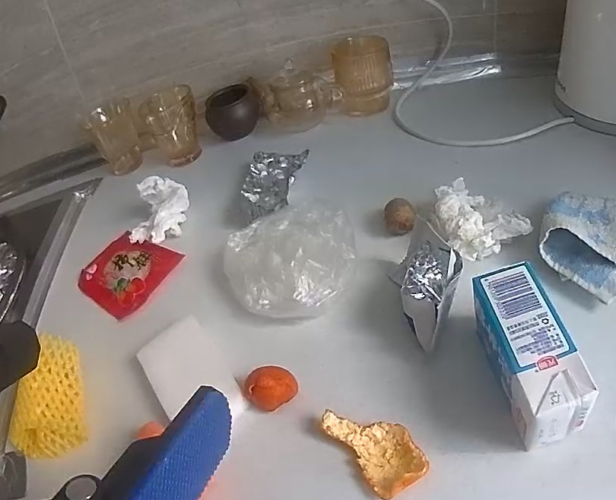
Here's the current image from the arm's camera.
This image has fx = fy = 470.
point <472, 498> to the cloth at <591, 236> straight line: 22.5 cm
the cloth at <591, 236> camera distance: 32.5 cm
greater camera distance (the orange peel at <382, 454>, the milk carton at <531, 352>): The orange peel
foreground pick, point <472, 498> vs point <367, 143>: Point <472, 498>
farther from lens, point <579, 65> or point <417, 91>: Point <417, 91>
